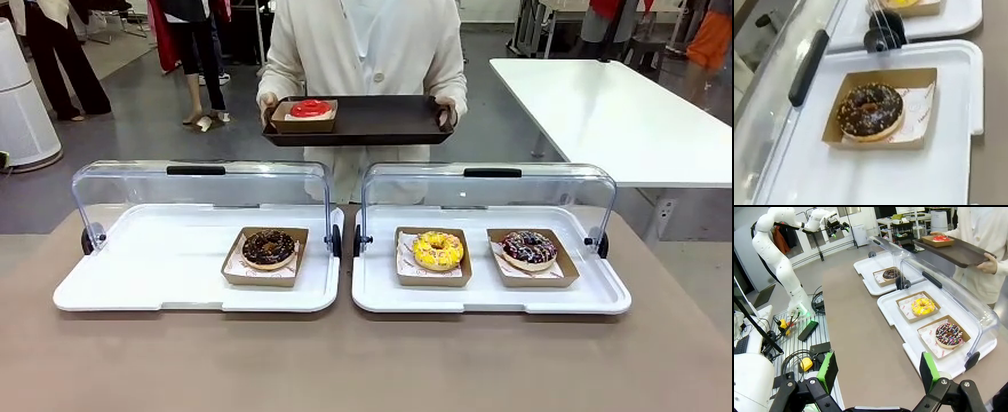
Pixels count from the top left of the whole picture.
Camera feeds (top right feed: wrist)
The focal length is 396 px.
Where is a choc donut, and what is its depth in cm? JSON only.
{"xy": [869, 109], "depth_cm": 53.3}
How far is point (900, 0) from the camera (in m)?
0.703
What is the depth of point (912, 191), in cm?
46.6
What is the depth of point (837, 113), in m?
0.540
